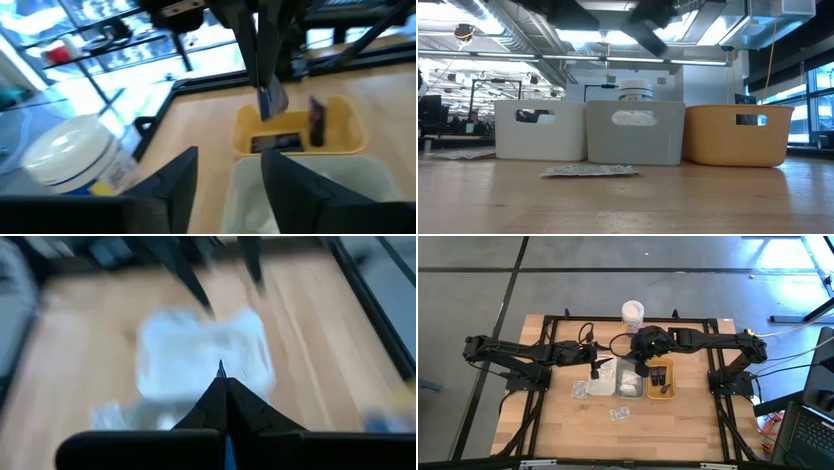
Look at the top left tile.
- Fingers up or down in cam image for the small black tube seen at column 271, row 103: up
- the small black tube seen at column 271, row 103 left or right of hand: right
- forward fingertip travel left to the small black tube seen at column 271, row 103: 50 mm
